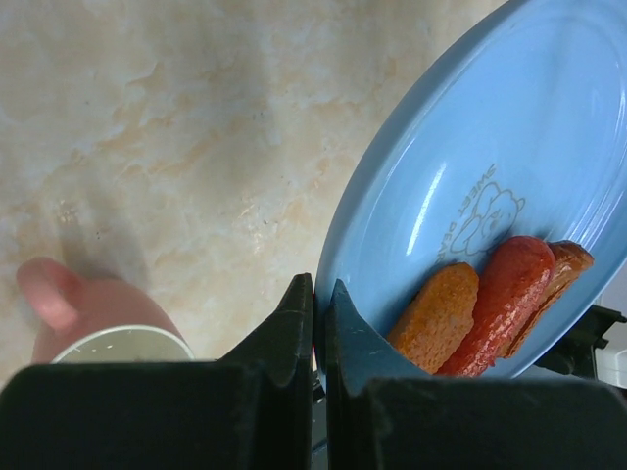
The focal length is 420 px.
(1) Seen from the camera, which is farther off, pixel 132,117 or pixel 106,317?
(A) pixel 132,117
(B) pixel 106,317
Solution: (A) pixel 132,117
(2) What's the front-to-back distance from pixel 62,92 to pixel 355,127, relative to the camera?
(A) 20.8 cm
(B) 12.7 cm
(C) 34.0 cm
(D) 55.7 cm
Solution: (B) 12.7 cm
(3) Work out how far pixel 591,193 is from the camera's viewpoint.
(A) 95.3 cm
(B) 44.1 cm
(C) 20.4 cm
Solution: (C) 20.4 cm
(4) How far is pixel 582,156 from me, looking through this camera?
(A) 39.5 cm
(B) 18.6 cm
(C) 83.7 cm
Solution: (B) 18.6 cm
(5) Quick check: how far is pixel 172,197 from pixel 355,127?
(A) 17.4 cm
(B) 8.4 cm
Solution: (A) 17.4 cm
